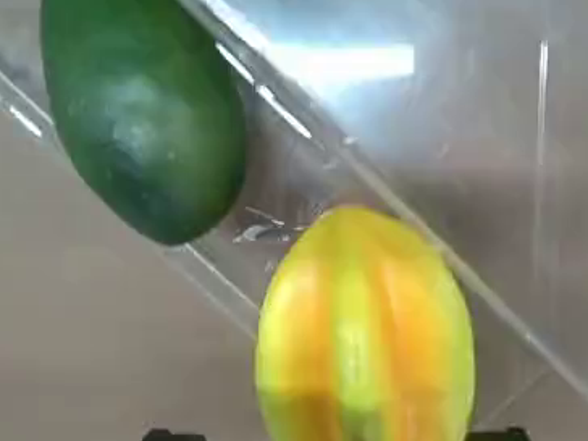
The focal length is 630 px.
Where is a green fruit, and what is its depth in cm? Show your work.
Position in the image: (146, 104)
Endpoints: (59, 131), (215, 46)
Size in pixels = √((215 - 59)² + (131 - 46)²) = 178 px
Physical size ≈ 5.3 cm
Depth = focal length × physical size / size in pixels = 630 × 5.3 / 178 = 18.8 cm
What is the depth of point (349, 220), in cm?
19.9
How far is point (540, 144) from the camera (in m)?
0.26
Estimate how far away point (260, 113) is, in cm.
26.0
